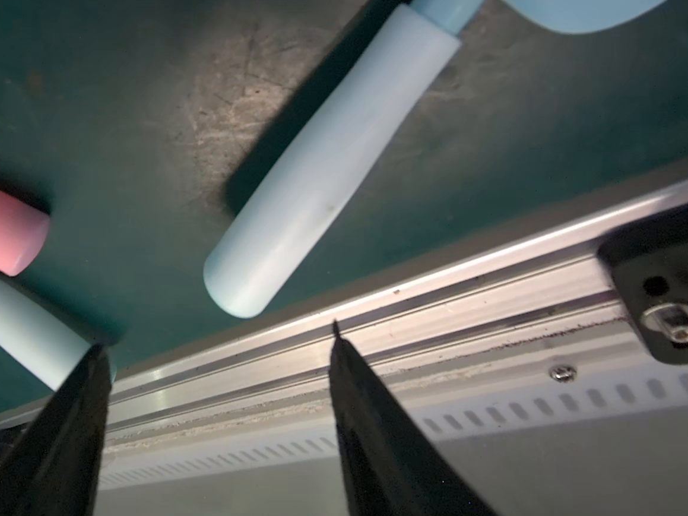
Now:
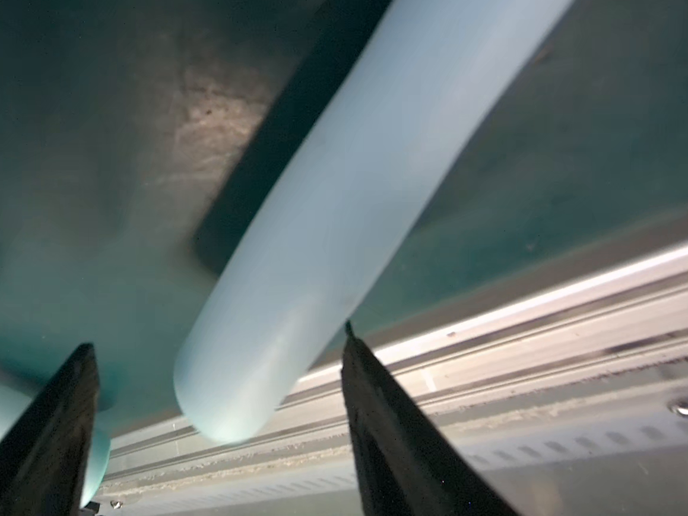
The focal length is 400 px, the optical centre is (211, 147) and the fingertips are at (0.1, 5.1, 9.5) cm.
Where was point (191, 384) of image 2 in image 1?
[217, 274]
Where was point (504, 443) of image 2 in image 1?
[433, 409]
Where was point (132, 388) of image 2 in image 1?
[141, 323]
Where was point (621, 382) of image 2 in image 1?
[516, 350]
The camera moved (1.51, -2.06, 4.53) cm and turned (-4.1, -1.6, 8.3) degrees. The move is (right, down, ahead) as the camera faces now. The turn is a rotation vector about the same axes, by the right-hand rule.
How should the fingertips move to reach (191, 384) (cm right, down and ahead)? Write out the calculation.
Same point in image 1: (217, 274)
Lens distortion: small
Corrected for the turn = (217, 274) rotated by (4.1, 1.6, -8.3) degrees = (244, 240)
Disparity in y = 240 - 384 = -144 px
Pixels from centre = 240 - 147 = 93 px
Depth = (focal length * move down - pixels from centre * move ahead) / disparity = (400 * (-2.06) - 93 * 4.53) / (-144) = (-824 - 421.29) / (-144) = -1245.29 / (-144) = 8.6 cm
Right of the camera: about -0.4 cm
Down from the camera: about 4.8 cm
From the fingertips = (right, down, depth) - fingertips = (-0.4, 4.8, 8.6) - (0.1, 5.1, 9.5) = (-0.5, -0.3, -0.9) cm
Would the fingertips close on that exact spot? yes
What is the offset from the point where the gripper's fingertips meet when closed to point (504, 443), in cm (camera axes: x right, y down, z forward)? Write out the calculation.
Same point in image 1: (433, 409)
Lens distortion: small
Corrected for the turn = (433, 409) rotated by (4.1, 1.6, -8.3) degrees = (471, 340)
Disparity in y = 340 - 443 = -103 px
Pixels from centre = 340 - 147 = 193 px
Depth = (focal length * move down - pixels from centre * move ahead) / disparity = (400 * (-2.06) - 193 * 4.53) / (-103) = (-824 - 874.29) / (-103) = -1698.29 / (-103) = 16.5 cm
Right of the camera: about 12.1 cm
Down from the camera: about 11.4 cm
From the fingertips = (right, down, depth) - fingertips = (12.1, 11.4, 16.5) - (0.1, 5.1, 9.5) = (12.0, 6.3, 7.0) cm
Would the fingertips close on that exact spot? no
